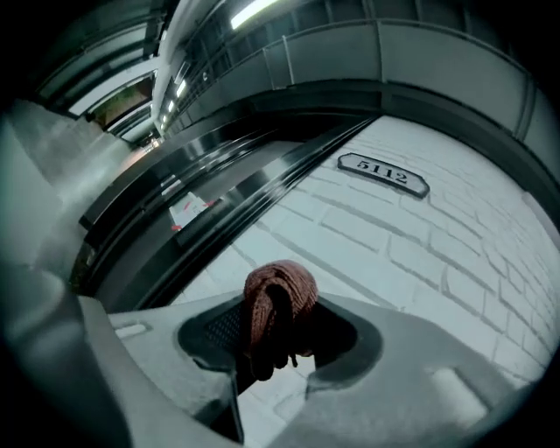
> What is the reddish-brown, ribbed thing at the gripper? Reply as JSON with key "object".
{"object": "bunched cloth"}
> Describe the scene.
A wide-angle view shows a grey gripper with a bunched, reddish-brown ribbed cloth at its middle. Behind it is a white brick wall with a plaque reading 5112, next to a dark-framed door or window. Bright strip lights run along the ceiling above.
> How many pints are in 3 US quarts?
6 US pints
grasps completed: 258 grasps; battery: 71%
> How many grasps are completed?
258 grasps have been completed.
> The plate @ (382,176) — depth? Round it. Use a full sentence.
In this image, the depth of the plate @ (382,176) is roughly 28 cm.
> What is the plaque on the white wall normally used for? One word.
Identification
